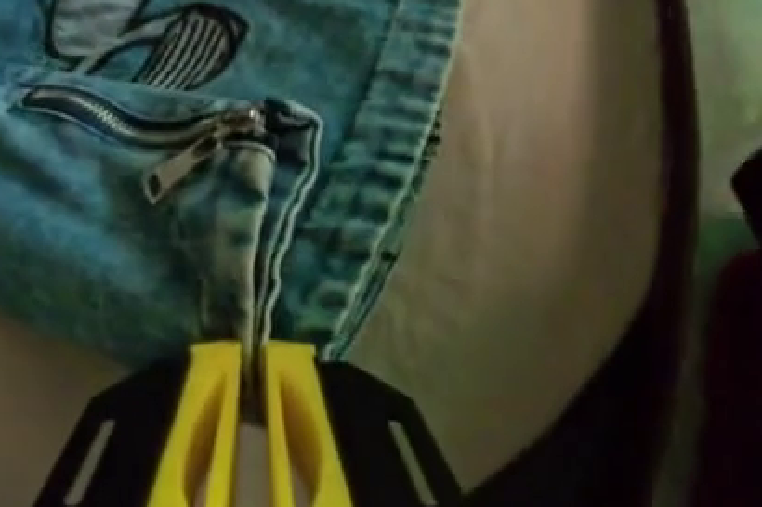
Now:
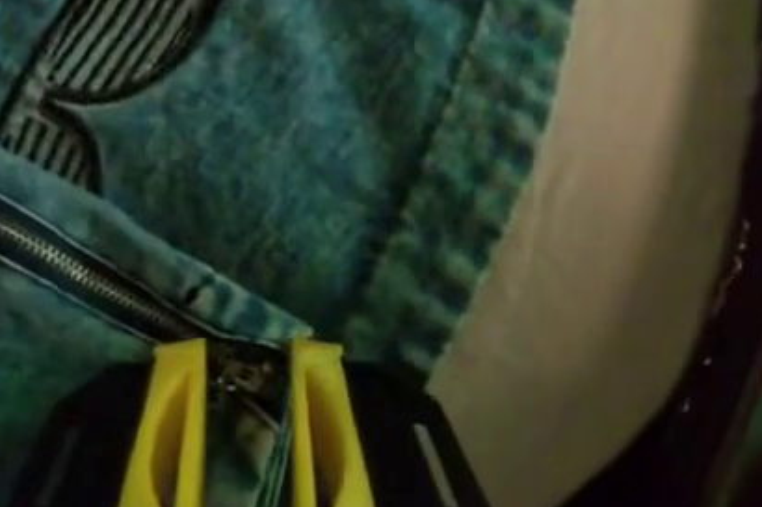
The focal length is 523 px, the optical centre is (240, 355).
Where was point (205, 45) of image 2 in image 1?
[233, 64]
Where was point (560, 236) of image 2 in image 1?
[495, 122]
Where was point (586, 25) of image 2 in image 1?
out of view
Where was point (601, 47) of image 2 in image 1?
out of view
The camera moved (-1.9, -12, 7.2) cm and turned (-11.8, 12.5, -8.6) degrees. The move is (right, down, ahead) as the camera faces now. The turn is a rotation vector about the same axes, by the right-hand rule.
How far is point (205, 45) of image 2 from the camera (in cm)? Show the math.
Match in image 1: (233, 64)
Lens distortion: too large to triangulate
Depth: about 17.4 cm
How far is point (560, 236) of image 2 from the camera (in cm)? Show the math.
Match in image 1: (495, 122)
Lens distortion: too large to triangulate
Depth: about 18.7 cm
